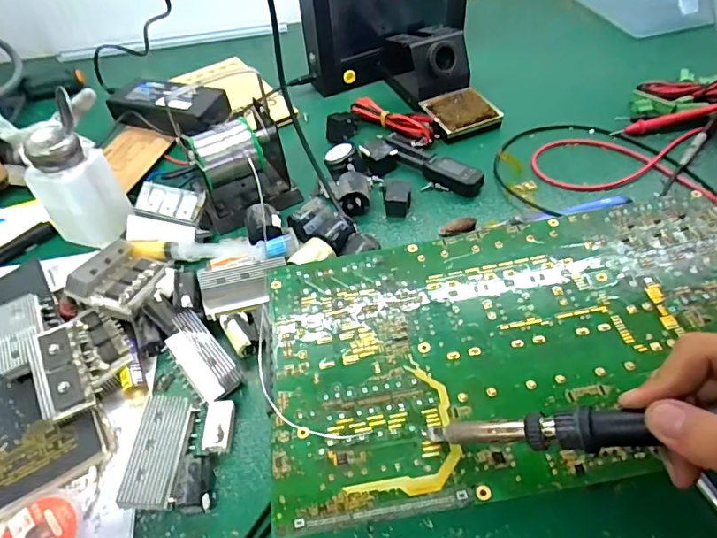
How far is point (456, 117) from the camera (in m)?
0.55
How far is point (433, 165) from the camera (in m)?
0.49
